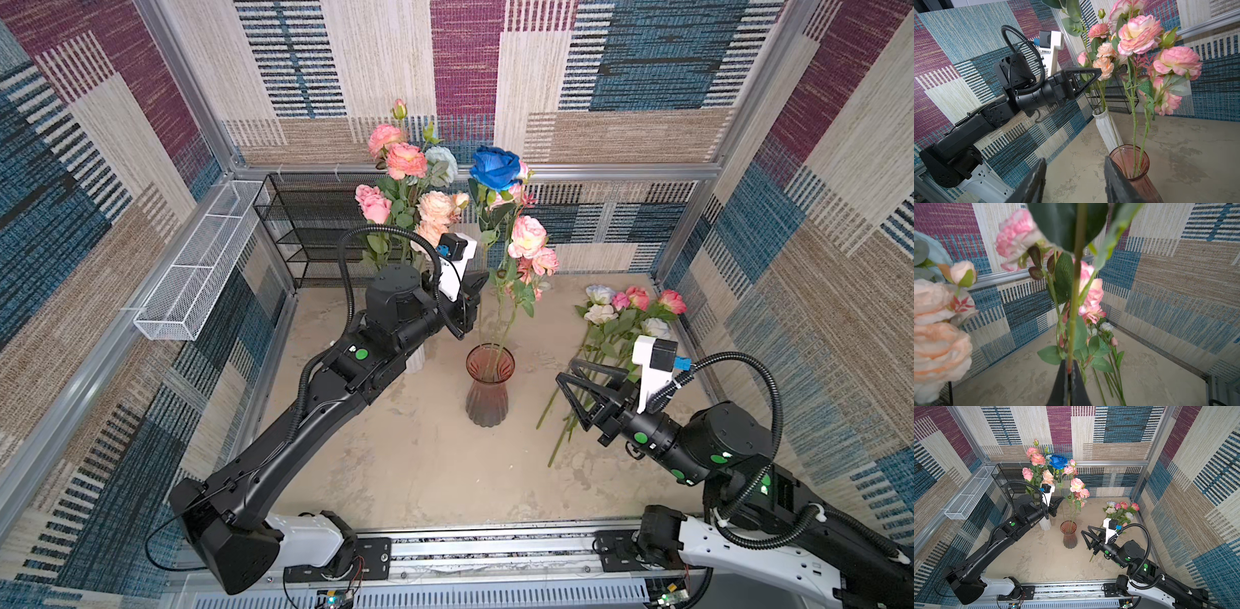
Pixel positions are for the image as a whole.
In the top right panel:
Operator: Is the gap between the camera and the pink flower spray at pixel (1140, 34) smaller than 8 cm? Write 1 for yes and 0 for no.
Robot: 0
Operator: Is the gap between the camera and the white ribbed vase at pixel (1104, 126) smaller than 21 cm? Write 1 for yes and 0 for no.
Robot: 0
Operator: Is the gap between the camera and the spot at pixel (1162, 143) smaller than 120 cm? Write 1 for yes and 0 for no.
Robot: 1
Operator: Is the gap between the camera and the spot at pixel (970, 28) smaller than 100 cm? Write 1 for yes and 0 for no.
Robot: 1
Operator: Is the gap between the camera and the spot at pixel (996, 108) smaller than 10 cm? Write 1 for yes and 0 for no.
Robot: 0
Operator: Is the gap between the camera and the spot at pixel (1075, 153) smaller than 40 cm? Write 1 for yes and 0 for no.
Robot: 0
